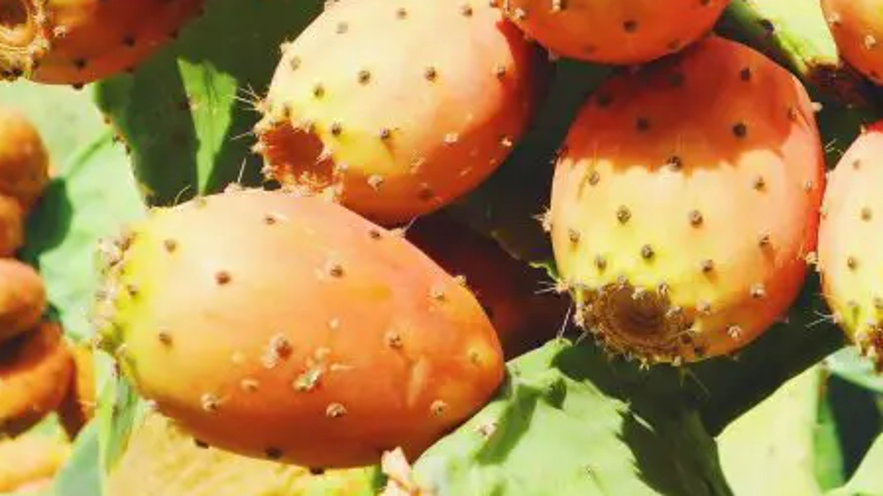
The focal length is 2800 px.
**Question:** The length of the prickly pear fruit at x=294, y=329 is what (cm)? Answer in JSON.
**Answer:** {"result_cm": 7.7}

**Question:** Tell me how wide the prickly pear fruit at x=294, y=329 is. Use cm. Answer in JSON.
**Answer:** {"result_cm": 4.9}

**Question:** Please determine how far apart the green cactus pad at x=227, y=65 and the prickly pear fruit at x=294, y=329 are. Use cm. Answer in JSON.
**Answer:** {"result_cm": 14.2}

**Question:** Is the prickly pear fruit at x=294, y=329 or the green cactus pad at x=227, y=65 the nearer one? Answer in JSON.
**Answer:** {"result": "prickly pear fruit"}

